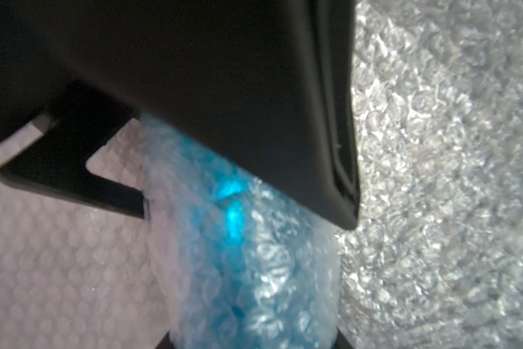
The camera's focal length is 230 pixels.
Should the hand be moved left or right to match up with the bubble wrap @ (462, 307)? Right
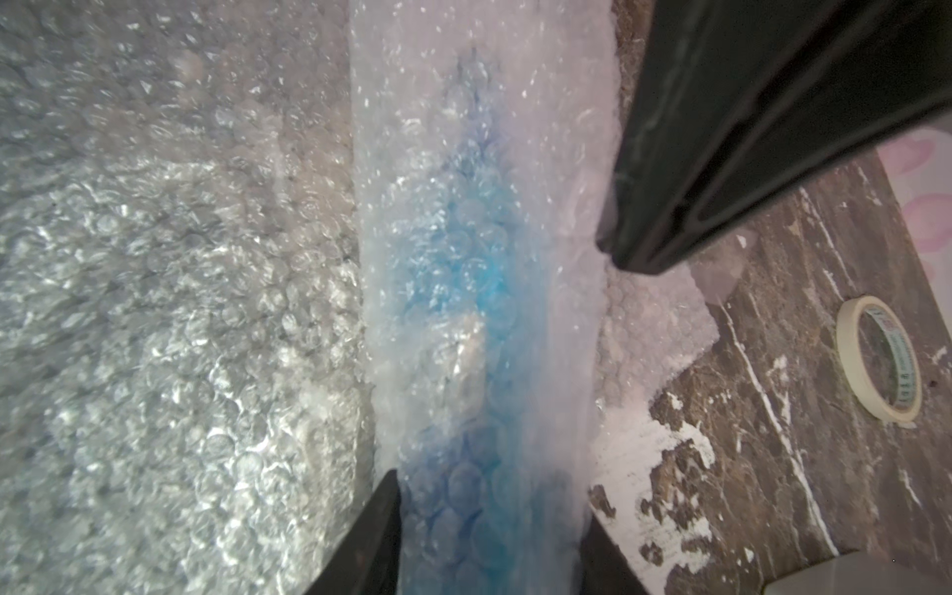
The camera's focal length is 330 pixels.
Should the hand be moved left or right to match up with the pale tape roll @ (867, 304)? Right
